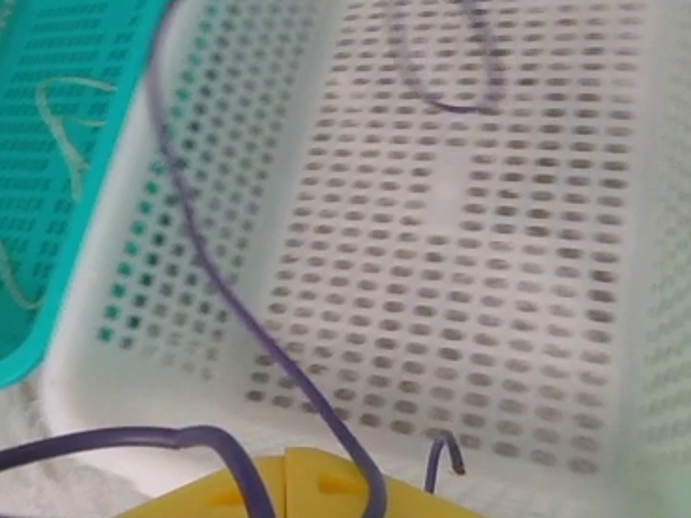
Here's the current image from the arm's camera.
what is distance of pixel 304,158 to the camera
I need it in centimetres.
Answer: 42.3 cm
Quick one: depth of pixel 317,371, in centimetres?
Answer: 37.9 cm
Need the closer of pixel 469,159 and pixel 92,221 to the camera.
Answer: pixel 92,221
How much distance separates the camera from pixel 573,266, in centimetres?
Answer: 35.4 cm
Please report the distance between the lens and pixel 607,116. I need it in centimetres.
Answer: 37.5 cm
